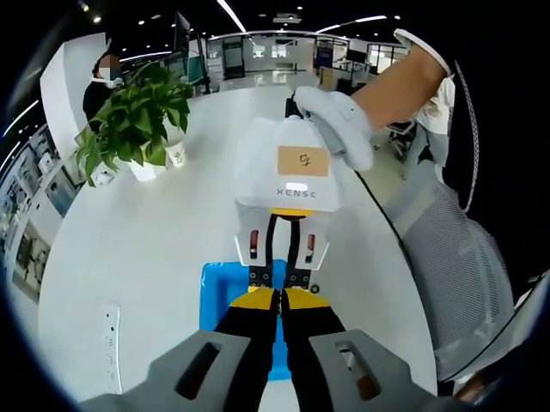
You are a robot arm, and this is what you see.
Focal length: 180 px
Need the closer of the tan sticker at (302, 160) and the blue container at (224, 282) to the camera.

The tan sticker

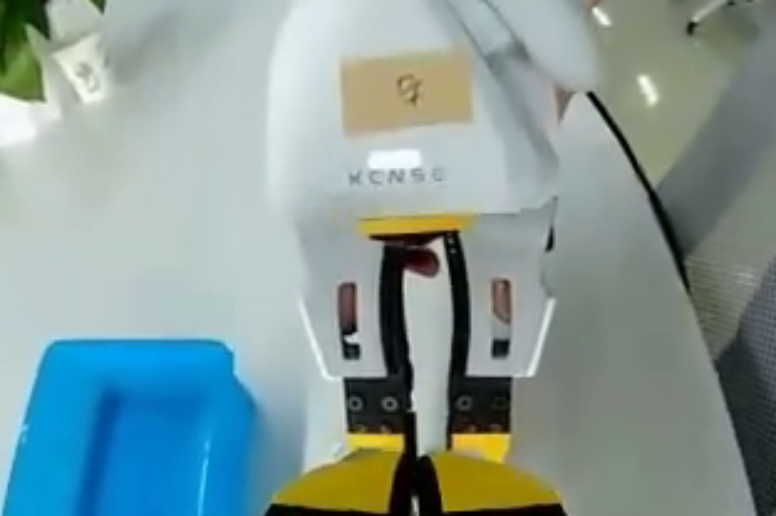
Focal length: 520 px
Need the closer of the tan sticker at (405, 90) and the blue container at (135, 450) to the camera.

The tan sticker

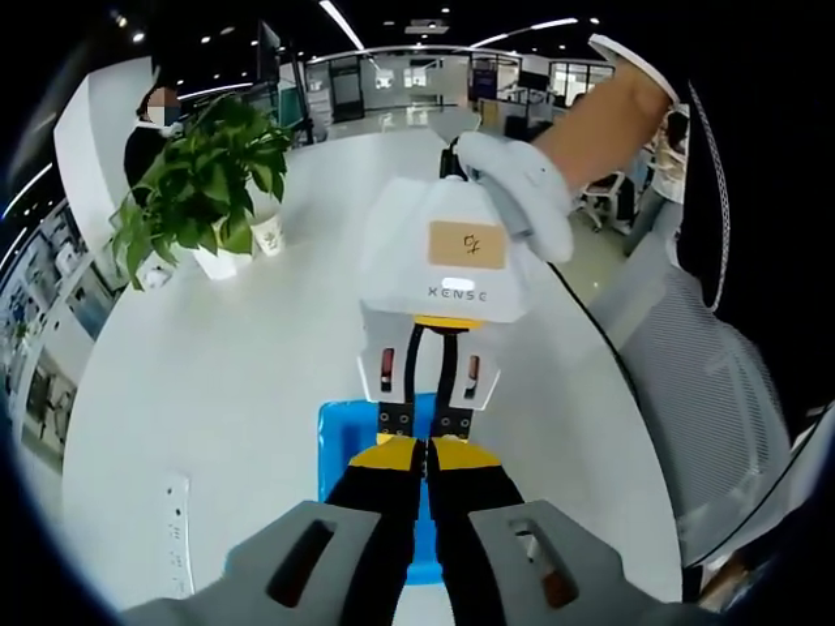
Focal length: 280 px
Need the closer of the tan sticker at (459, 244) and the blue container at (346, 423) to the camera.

The tan sticker

